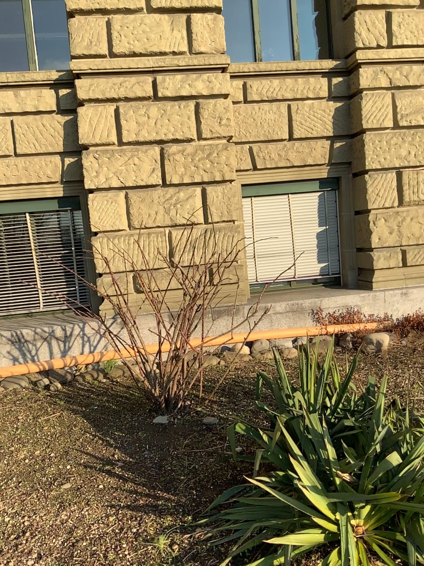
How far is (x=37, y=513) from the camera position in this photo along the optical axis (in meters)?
2.55

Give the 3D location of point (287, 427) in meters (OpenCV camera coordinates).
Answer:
(0.41, 0.80, 2.50)

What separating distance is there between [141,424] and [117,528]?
1247 millimetres

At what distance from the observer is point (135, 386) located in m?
4.50

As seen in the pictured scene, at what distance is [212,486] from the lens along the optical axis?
106 inches

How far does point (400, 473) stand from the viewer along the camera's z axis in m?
1.90

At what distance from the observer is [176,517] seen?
2.42 m

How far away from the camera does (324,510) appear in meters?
2.04

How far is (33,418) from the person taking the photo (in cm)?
392

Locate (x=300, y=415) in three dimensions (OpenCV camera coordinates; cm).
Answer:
(46, 71, 241)

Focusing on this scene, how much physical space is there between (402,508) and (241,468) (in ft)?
3.84

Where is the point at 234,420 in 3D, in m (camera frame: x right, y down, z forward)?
(0.17, 1.08, 3.52)

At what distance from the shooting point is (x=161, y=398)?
3893 millimetres

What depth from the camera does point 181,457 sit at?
3.04 m
